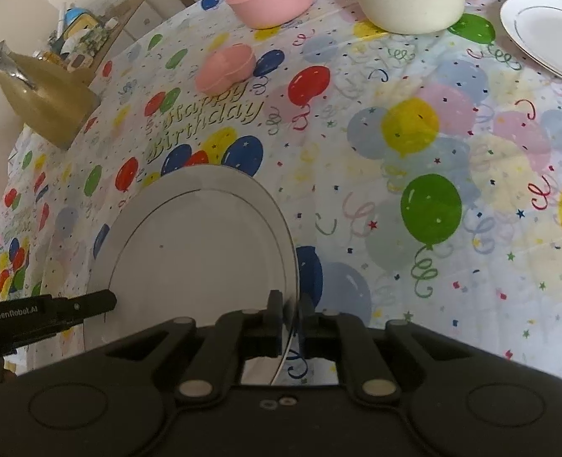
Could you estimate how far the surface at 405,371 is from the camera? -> 7 cm
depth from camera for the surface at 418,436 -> 4 cm
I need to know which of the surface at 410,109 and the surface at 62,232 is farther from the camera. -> the surface at 62,232
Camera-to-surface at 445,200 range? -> 17 cm
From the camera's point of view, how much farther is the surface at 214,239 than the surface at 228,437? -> 15 cm
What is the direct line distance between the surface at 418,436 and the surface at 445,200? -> 16 cm
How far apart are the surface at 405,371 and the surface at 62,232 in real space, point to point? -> 47 cm
